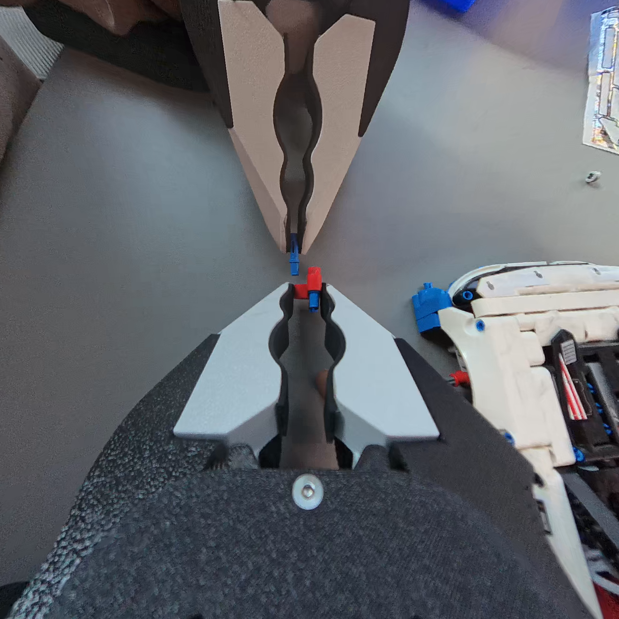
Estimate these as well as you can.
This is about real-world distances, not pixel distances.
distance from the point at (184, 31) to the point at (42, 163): 137 millimeters.
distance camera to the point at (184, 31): 188 millimeters.
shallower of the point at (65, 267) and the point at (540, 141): The point at (65, 267).
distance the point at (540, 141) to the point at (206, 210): 264 millimeters.
